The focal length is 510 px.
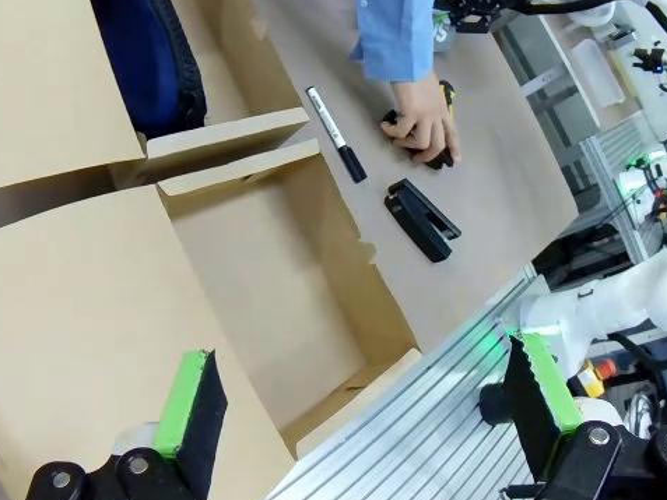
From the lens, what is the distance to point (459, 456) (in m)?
0.81

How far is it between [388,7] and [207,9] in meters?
0.22

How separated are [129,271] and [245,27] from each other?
1.058ft

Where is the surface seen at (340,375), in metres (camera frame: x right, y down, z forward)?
(0.007, 0.135, 0.536)

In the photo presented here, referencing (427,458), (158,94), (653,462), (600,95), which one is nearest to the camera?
(653,462)

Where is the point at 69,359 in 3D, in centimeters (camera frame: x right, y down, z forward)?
(-16.1, 6.8, 27.7)

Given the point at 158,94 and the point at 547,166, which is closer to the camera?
the point at 158,94

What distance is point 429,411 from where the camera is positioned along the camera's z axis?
0.79m

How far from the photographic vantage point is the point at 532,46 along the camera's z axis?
115.20 inches

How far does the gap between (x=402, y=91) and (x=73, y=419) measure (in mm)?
559

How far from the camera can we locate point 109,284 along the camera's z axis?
316 millimetres

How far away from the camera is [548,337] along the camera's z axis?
37.49 inches

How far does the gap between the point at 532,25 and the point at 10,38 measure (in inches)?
127.41

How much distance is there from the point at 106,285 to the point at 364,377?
273 mm

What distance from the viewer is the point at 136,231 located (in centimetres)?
34.6

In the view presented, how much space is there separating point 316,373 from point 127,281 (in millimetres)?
249

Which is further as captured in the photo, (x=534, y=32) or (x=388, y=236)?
(x=534, y=32)

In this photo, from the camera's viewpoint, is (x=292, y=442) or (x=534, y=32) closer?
(x=292, y=442)

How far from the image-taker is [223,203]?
502 millimetres

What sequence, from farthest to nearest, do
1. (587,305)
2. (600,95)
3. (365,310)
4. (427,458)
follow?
(600,95) > (587,305) > (427,458) > (365,310)

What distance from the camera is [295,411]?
0.48 m

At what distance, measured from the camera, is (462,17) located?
79.1 centimetres

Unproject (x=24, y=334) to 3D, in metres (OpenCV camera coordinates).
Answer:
(-0.184, 0.052, 0.262)
